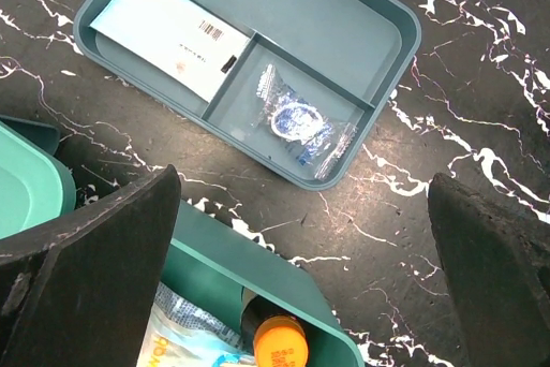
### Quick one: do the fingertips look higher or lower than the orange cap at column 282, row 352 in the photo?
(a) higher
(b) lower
a

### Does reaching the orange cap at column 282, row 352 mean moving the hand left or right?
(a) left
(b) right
a

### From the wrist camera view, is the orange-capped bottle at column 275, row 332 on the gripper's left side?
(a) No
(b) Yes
b

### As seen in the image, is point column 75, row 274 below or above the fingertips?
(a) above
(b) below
b

